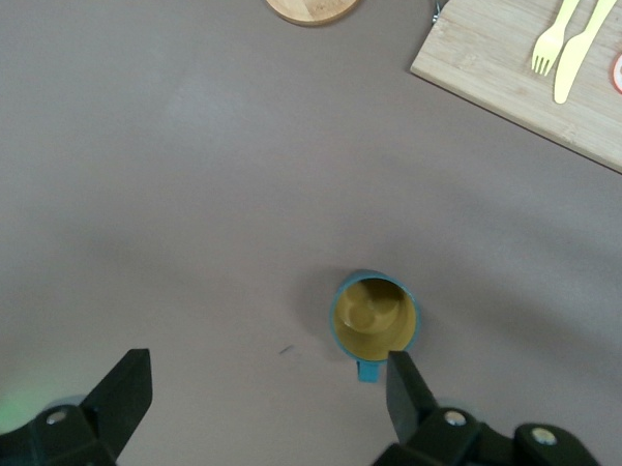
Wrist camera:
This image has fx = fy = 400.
how far the cup at (375, 313) from gripper fingers
Use a full sentence.
Right now, the cup at (375, 313) is 32.1 centimeters from the gripper tips.
